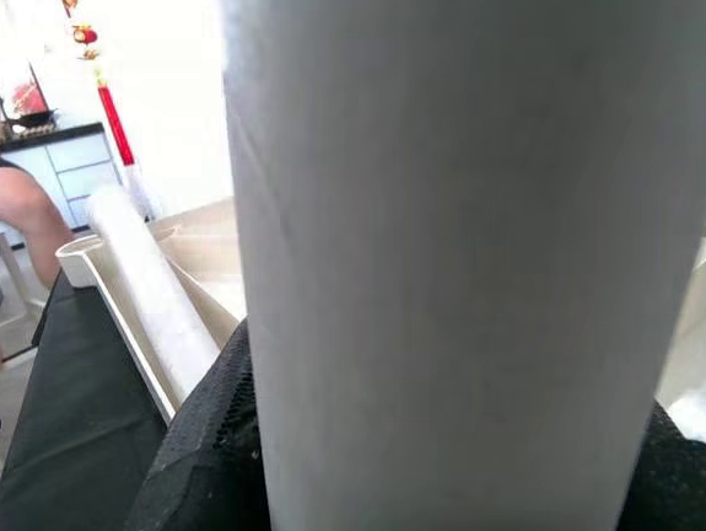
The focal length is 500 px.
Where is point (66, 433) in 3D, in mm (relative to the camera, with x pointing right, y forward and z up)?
(-177, 314, -104)

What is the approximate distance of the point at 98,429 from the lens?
31.0 cm

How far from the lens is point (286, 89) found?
4.6cm

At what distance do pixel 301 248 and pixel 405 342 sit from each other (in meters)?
0.01

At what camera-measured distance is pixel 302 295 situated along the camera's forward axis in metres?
0.05

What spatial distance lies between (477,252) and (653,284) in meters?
0.02

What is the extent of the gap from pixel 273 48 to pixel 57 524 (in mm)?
294

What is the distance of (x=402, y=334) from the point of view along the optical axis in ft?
0.16

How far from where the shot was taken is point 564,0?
38 mm

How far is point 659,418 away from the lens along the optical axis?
0.222ft

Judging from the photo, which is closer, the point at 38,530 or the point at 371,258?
the point at 371,258

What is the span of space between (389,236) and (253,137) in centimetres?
1.8

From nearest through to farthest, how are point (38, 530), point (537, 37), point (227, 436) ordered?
point (537, 37), point (227, 436), point (38, 530)

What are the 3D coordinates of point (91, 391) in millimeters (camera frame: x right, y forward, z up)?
(-180, 348, -87)

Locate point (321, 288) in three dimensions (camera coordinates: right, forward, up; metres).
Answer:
(-0.003, 0.052, -0.002)

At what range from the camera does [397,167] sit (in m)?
0.04

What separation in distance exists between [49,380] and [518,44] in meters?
0.42

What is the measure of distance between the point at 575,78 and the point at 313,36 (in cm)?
2.2

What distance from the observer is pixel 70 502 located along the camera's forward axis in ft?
0.87

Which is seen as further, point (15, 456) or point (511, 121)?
point (15, 456)

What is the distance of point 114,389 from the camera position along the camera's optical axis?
345 mm

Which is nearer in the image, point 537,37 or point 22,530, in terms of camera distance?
point 537,37

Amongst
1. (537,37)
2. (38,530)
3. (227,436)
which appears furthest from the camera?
(38,530)
